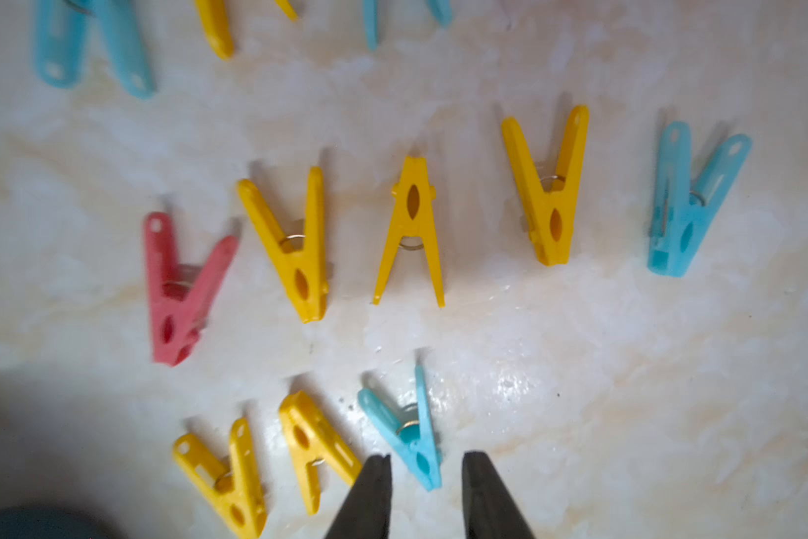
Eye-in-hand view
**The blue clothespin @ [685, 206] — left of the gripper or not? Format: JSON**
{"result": false}

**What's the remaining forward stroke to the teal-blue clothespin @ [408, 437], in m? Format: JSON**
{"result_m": 0.046}

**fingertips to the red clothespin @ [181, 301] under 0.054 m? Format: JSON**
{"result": false}

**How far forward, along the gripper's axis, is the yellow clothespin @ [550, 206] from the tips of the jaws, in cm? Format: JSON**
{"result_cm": 6.6}

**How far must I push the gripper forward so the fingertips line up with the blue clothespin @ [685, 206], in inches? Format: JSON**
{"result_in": 2.8}

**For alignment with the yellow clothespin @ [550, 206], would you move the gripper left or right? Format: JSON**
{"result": "right"}

